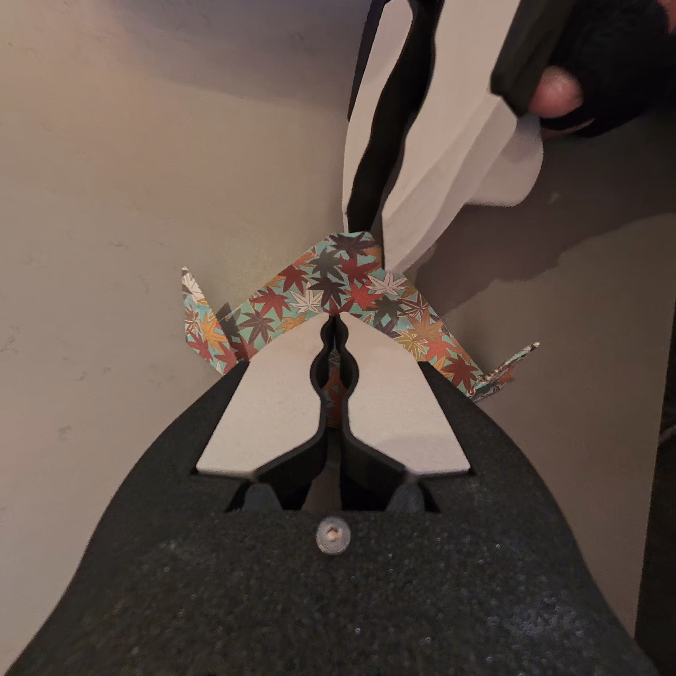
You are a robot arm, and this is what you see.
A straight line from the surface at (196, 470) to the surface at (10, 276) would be 7.3 inches long.
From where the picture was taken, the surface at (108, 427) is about 5.6 inches away.
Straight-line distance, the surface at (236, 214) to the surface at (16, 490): 6.9 inches.
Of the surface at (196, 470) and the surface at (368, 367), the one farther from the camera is the surface at (368, 367).
